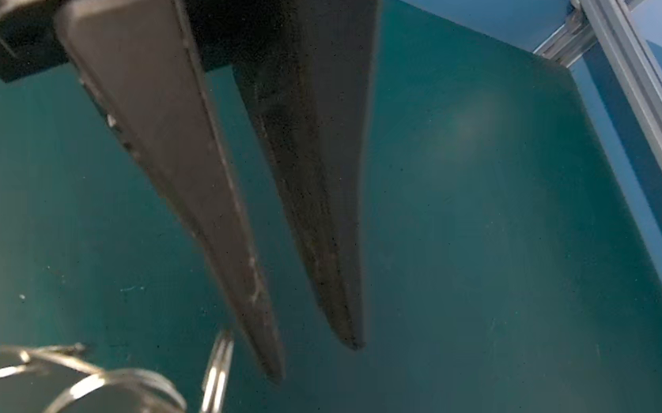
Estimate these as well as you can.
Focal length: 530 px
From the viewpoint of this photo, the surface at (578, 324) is 544mm away.
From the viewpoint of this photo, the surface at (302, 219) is 110mm away.
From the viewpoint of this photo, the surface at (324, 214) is 106mm away.
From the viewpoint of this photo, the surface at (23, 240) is 299mm away.
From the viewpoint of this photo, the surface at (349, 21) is 100mm away.
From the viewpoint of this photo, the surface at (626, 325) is 579mm away.
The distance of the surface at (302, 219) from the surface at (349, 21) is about 37mm.
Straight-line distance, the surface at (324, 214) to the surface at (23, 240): 271mm.
